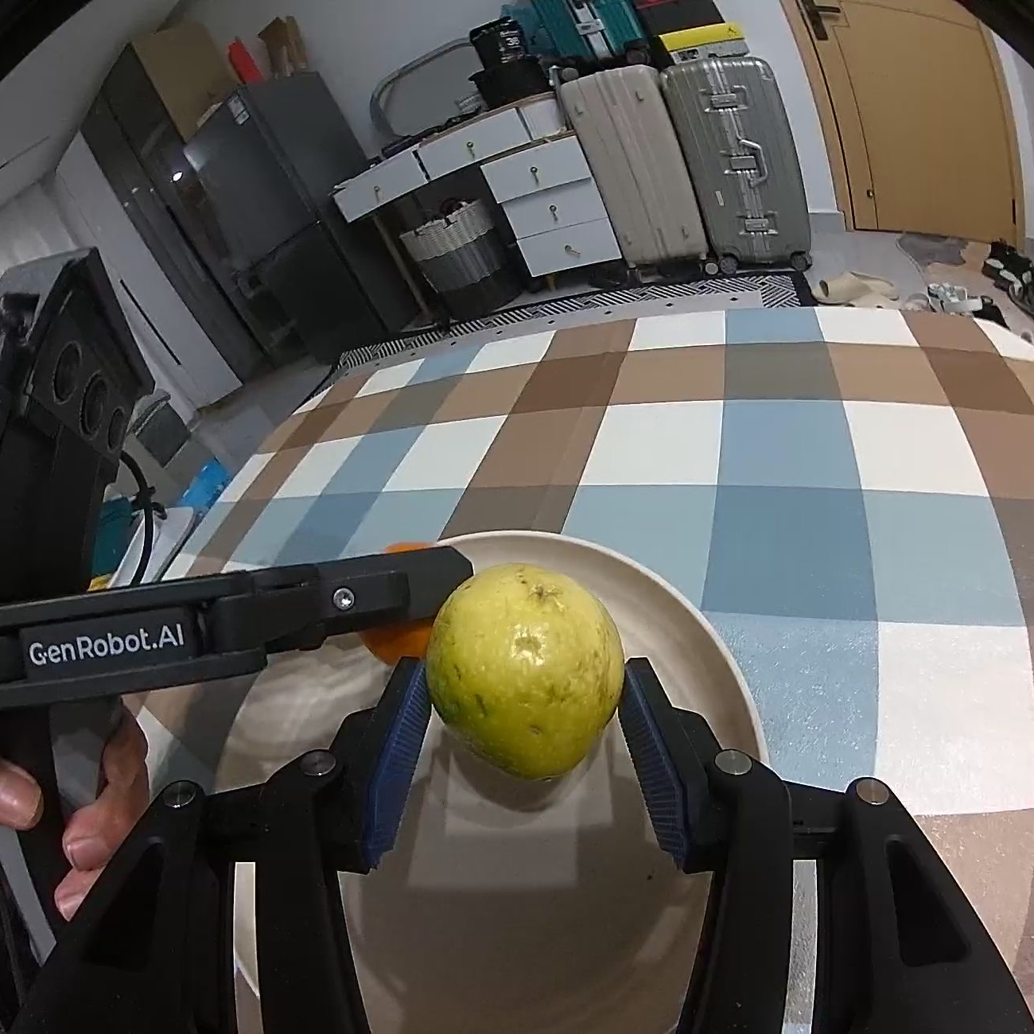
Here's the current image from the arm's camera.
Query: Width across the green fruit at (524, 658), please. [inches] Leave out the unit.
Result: 1.8
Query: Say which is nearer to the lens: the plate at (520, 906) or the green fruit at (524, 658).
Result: green fruit
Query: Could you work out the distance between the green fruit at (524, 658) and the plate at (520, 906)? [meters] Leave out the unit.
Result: 0.087
